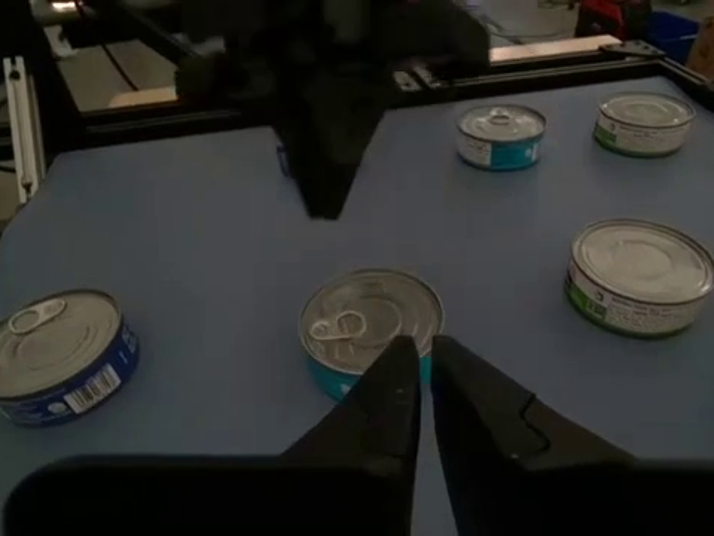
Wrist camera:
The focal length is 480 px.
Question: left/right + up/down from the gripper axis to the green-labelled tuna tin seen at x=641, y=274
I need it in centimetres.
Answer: 15.4 cm right, 4.8 cm down

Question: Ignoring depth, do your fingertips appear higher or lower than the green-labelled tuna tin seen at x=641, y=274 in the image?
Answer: lower

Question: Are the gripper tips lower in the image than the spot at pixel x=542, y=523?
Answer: no

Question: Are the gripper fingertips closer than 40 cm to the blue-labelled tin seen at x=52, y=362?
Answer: yes

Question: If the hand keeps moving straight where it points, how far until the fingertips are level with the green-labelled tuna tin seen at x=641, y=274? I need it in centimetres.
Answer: ~18.3 cm

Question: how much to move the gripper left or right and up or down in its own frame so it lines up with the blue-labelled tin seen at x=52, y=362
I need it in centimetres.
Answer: 19.7 cm left, 8.9 cm down

